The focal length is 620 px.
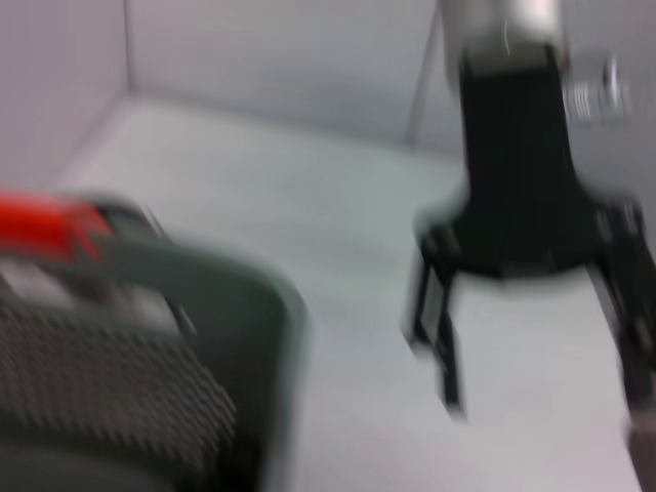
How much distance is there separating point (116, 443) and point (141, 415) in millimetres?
37

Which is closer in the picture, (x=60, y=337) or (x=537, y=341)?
(x=60, y=337)

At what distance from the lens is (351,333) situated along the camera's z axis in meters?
0.58

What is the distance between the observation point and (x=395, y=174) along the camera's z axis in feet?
2.72

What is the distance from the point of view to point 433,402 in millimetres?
533

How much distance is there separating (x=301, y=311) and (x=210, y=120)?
0.61m

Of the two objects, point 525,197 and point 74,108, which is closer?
point 525,197

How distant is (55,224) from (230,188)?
41.3cm

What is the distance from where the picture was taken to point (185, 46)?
0.79 metres

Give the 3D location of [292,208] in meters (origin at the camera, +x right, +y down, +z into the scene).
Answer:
(-0.033, -0.049, 0.733)

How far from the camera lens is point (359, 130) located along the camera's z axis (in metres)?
0.84

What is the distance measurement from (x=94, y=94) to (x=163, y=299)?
0.49 meters

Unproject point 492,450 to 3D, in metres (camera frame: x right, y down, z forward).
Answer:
(0.138, 0.161, 0.504)

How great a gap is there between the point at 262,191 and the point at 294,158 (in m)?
0.10

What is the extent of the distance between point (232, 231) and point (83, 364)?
1.021ft

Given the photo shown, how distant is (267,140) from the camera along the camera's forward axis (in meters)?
0.85

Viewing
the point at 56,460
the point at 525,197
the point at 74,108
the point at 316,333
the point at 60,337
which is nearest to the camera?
the point at 525,197

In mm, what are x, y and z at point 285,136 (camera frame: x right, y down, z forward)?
(-48, -156, 858)

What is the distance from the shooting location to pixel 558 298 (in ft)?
2.21

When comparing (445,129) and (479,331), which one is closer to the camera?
(479,331)

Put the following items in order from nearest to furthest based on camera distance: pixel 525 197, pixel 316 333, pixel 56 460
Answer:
1. pixel 525 197
2. pixel 56 460
3. pixel 316 333

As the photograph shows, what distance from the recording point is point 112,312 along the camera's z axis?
0.36m

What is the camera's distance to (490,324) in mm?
624
